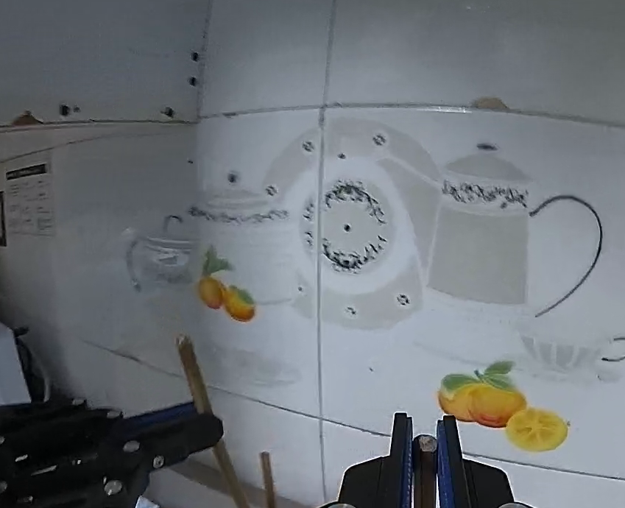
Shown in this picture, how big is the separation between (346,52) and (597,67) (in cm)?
16.8

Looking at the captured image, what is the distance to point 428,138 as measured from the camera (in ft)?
0.929

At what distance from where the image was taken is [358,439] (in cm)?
35.3

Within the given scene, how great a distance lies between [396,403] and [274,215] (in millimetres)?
173

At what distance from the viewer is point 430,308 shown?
302 mm

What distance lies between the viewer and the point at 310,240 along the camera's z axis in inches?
13.39

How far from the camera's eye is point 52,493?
131 millimetres

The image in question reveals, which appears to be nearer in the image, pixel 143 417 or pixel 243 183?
pixel 143 417

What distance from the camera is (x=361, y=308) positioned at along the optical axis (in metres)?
0.329

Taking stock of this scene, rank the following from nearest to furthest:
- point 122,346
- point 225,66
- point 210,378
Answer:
point 225,66
point 210,378
point 122,346

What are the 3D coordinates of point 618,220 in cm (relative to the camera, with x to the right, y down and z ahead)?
(18.2, -2.6, 23.0)

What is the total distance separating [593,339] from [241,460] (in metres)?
0.355

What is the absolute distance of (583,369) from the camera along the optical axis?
254 millimetres

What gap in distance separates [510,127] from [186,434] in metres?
0.249

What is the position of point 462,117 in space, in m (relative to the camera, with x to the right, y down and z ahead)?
(0.091, -0.089, 0.270)

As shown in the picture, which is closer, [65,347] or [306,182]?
[306,182]

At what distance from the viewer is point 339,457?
0.367 m

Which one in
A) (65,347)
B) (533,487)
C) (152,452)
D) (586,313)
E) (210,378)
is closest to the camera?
(152,452)

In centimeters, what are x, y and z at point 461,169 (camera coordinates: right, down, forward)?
(9.3, -5.6, 27.6)

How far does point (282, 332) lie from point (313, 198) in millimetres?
113

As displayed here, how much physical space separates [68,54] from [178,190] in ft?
0.567

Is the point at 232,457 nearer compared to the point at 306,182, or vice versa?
the point at 306,182

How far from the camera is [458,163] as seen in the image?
0.276 m
